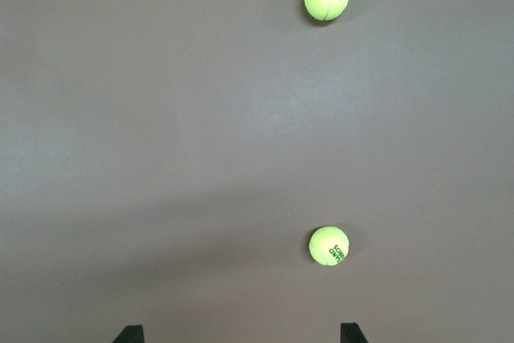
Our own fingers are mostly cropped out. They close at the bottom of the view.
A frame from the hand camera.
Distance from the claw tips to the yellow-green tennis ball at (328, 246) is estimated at 0.415 meters.
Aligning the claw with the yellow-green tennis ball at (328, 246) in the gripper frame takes 0.122 meters right and 0.050 meters down.
